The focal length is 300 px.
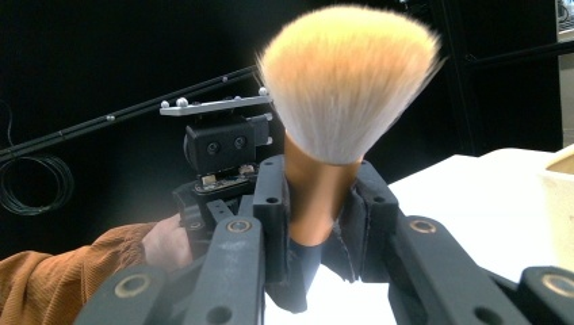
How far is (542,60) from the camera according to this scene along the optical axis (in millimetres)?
997

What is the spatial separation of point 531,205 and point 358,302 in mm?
239

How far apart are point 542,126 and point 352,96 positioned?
1.36 metres

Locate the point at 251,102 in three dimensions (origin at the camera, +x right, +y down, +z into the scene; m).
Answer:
(-0.024, -0.040, 0.200)

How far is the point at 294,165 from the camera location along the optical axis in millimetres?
85

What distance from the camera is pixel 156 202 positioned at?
117.0 centimetres

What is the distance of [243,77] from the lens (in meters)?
1.17

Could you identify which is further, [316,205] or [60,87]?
[60,87]

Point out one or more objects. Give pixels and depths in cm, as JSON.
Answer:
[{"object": "bristles", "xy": [348, 81], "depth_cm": 6.3}, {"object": "gold ferrule", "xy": [314, 203], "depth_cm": 8.7}]

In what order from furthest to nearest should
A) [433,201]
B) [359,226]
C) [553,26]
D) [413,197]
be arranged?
[553,26]
[413,197]
[433,201]
[359,226]

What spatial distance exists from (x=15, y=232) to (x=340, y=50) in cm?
144.5

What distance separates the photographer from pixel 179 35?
1095mm

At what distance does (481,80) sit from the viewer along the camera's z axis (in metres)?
1.17

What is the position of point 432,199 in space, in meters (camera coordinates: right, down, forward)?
(0.214, 0.056, 0.430)

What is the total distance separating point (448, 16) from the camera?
3.825ft

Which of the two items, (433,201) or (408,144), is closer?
(433,201)

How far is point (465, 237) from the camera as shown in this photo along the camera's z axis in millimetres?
328

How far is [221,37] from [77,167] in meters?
0.73
